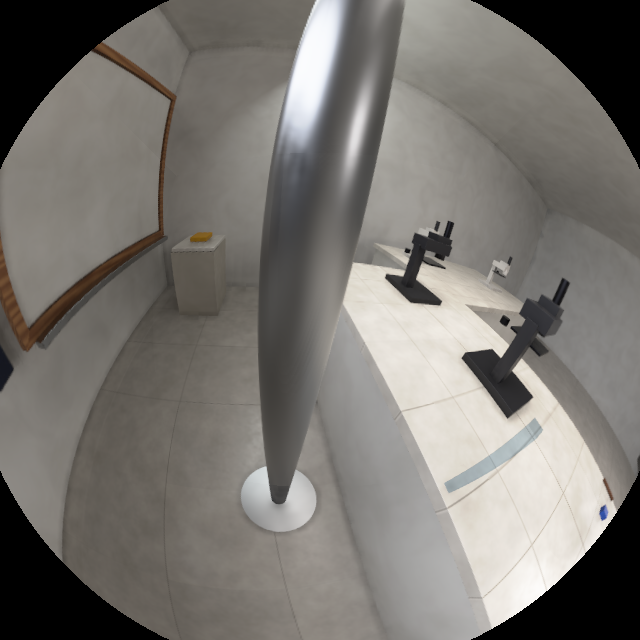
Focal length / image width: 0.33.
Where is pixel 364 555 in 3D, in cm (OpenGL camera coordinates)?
(21.6, -114.3, -55.7)

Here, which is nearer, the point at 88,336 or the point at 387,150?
the point at 88,336

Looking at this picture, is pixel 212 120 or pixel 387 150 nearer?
pixel 212 120

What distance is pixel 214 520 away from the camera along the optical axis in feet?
2.11

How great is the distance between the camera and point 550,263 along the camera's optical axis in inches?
118.61

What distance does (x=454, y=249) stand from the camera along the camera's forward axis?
3022mm

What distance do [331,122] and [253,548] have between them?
1364 mm

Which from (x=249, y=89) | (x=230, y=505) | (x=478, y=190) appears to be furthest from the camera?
(x=478, y=190)

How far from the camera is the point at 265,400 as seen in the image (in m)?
0.25

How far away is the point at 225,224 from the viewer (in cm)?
219.5

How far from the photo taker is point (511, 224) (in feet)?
9.48

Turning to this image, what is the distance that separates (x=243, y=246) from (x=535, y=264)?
6.86 metres

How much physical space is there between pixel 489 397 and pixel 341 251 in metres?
0.84

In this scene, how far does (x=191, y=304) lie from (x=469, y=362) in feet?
7.61

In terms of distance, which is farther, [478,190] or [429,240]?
[478,190]

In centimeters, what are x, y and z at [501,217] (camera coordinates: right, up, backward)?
(357.5, 201.9, -276.9)

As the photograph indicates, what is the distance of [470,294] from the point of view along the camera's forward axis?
162.7 centimetres

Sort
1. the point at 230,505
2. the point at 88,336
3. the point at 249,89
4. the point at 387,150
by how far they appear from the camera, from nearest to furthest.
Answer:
1. the point at 230,505
2. the point at 88,336
3. the point at 249,89
4. the point at 387,150

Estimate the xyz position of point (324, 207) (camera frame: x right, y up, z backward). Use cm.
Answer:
(0.3, 7.1, -12.1)

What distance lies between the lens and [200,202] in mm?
1958

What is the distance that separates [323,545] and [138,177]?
9.413 ft

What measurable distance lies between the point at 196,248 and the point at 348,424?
1848 millimetres

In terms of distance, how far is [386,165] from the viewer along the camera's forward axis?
211.5 centimetres
